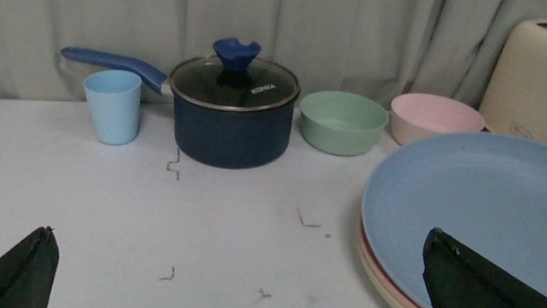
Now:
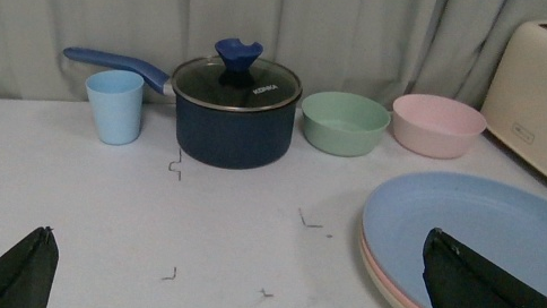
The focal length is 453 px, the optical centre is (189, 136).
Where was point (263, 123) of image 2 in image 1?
[262, 123]
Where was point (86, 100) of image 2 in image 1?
[84, 100]
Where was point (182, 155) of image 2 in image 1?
[180, 155]
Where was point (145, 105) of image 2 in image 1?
[143, 105]
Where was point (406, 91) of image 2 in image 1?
[404, 90]
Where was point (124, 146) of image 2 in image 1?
[122, 146]
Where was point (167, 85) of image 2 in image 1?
[165, 85]
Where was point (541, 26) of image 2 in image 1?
[539, 25]
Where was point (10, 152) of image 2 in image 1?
[8, 152]
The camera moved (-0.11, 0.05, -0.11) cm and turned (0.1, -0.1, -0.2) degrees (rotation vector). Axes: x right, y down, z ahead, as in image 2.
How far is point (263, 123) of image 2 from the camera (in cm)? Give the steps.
Same point in image 1: (262, 123)
Lens distortion: small
With the camera's turn undone = (262, 123) rotated by (-0.1, 0.1, 0.2) degrees = (263, 124)
Shift in y = 124 - 123 = 1 px, too small to triangulate
Estimated depth ~ 53.9 cm
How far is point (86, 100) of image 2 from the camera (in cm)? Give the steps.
Same point in image 1: (84, 100)
Lens distortion: small
With the camera's turn undone = (84, 100) rotated by (-0.1, 0.1, 0.2) degrees = (85, 100)
Shift in x = 85 - 86 = -1 px, too small to triangulate
Estimated depth ~ 72.4 cm
